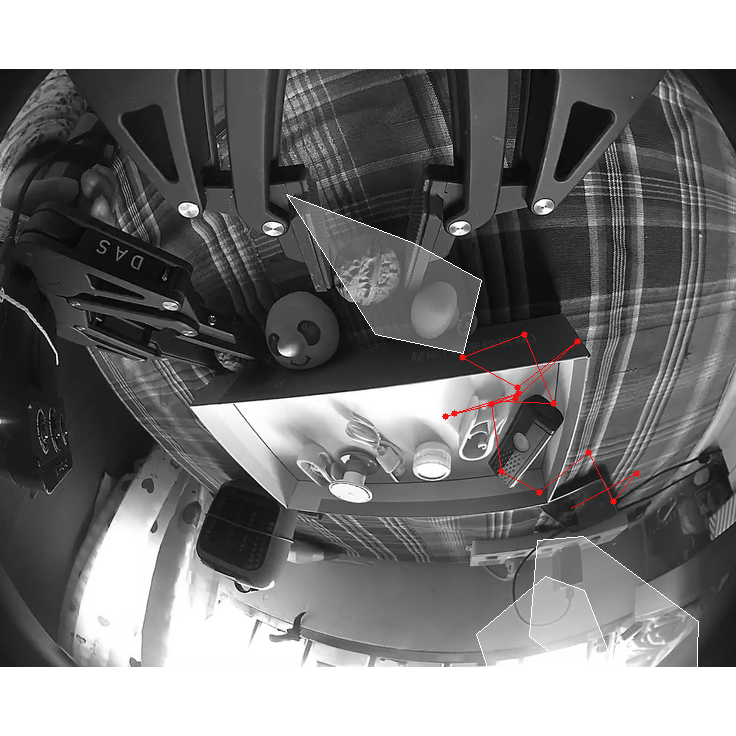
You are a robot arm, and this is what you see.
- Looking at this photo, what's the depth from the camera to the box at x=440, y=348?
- The depth is 129 mm.
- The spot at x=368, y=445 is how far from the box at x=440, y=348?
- Roughly 112 mm in a straight line.
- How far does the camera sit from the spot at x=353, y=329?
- 151 mm, roughly.
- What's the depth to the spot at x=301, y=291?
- I'd estimate 138 mm.
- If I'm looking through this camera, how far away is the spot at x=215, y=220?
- Somewhere near 125 mm.
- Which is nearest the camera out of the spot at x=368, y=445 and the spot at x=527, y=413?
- The spot at x=527, y=413 is the nearer one.
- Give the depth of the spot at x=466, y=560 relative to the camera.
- It's 388 mm away.
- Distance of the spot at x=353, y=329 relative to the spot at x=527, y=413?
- roughly 110 mm
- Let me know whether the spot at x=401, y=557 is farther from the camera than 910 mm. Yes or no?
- no
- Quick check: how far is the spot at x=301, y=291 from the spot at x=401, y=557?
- The distance is about 498 mm.
